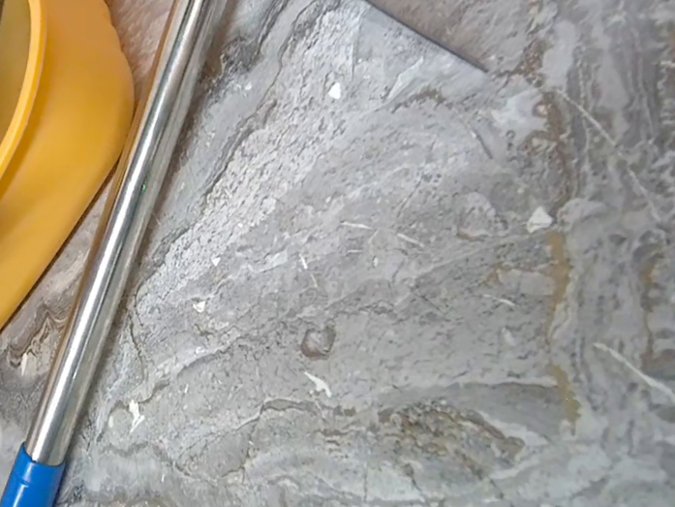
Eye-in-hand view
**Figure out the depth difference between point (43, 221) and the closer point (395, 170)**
3.2 inches

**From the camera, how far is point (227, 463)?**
10.1 inches

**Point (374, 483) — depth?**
8.7 inches

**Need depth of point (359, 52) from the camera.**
10.2 inches

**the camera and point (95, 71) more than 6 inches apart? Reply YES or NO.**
YES

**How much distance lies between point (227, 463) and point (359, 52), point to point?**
6.1 inches

